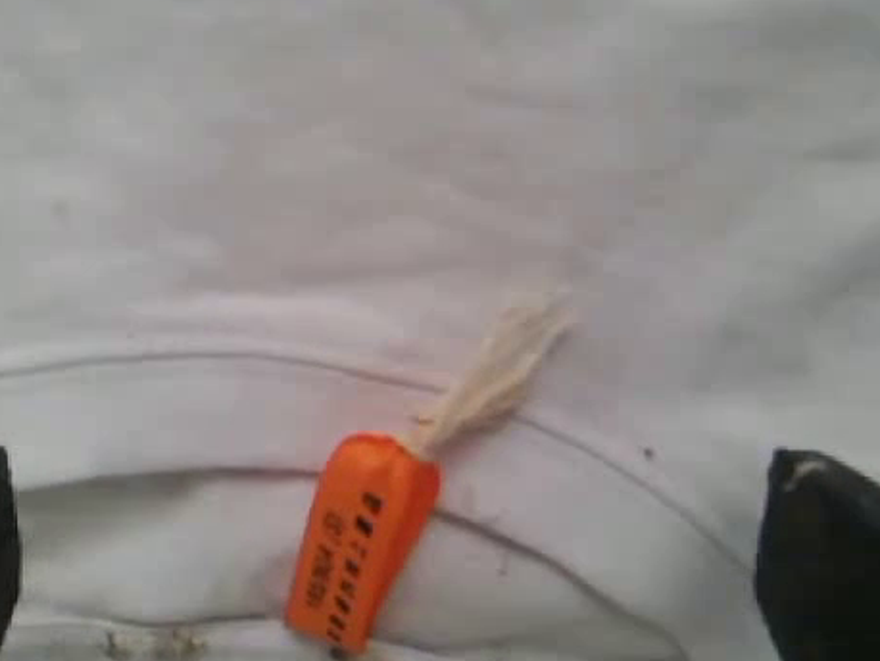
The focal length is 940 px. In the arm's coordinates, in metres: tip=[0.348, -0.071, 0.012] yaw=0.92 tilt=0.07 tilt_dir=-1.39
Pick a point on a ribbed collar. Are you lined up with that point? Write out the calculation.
Ribbed collar: at (160, 394)
Spot straight below the gripper: (402, 434)
Offset right in the picture ≈ -0.039 m
Offset up in the picture ≈ -0.002 m
Picture right, in the arm's axes = (cos(yaw), sin(yaw)) = (cos(0.92), sin(0.92)) = (0.606, 0.796)
Picture up, in the arm's axes = (-sin(yaw), cos(yaw)) = (-0.796, 0.606)
Move = offset right × picture right + offset up × picture up = -0.039 × (0.606, 0.796) + (-0.002) × (-0.796, 0.606) = (-0.022, -0.032) m
Goal = tip + move = (0.348, -0.071) + (-0.022, -0.032) = (0.326, -0.103) m
Distance to move = √((-0.022)² + (-0.032)²) = 0.039 m
Lined up (within 0.02 m)? 0.039 ≥ 0.02, so no
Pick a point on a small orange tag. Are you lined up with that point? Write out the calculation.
Small orange tag: at (360, 540)
Spot straight below the gripper: (402, 434)
Offset right in the picture ≈ -0.006 m
Offset up in the picture ≈ -0.017 m
Picture right, in the arm's axes = (cos(yaw), sin(yaw)) = (cos(0.92), sin(0.92)) = (0.606, 0.796)
Picture up, in the arm's axes = (-sin(yaw), cos(yaw)) = (-0.796, 0.606)
Move = offset right × picture right + offset up × picture up = -0.006 × (0.606, 0.796) + (-0.017) × (-0.796, 0.606) = (0.010, -0.015) m
Goal = tip + move = (0.348, -0.071) + (0.010, -0.015) = (0.358, -0.086) m
Distance to move = √(0.010² + (-0.015)²) = 0.018 m
Lined up (within 0.02 m)? 0.018 < 0.02, so yes
